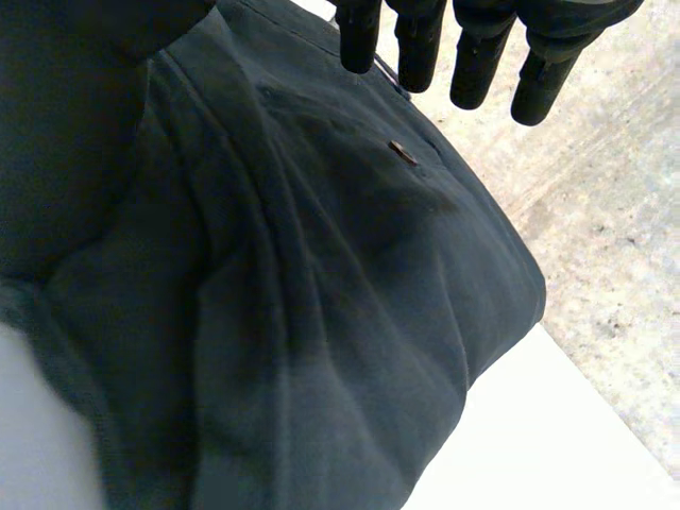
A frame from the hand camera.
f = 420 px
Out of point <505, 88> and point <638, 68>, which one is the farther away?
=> Point <505, 88>.
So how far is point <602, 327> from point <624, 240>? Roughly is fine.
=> 12 cm.
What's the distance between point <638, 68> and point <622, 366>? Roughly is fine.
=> 41 cm.
